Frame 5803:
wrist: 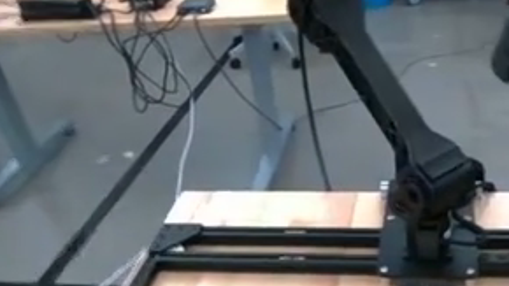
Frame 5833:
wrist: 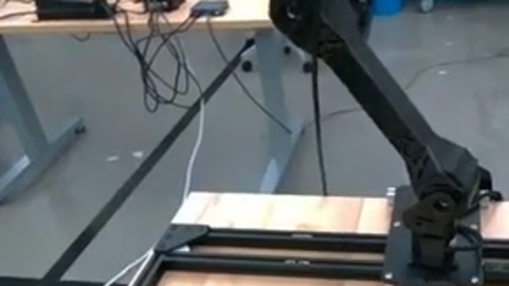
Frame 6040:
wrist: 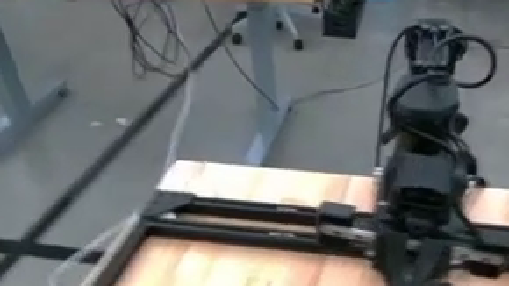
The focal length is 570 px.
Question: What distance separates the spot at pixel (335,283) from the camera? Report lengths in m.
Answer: 0.70

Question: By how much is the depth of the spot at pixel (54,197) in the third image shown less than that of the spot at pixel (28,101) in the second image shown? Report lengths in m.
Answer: 0.45

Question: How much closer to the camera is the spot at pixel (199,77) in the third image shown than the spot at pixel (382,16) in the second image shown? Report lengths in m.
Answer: 1.07

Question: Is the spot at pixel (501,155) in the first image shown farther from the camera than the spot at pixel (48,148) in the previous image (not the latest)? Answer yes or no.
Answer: No.

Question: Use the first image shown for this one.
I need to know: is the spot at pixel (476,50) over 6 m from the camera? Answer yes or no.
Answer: No.

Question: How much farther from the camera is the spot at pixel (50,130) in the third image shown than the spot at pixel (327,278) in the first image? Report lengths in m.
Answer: 2.27

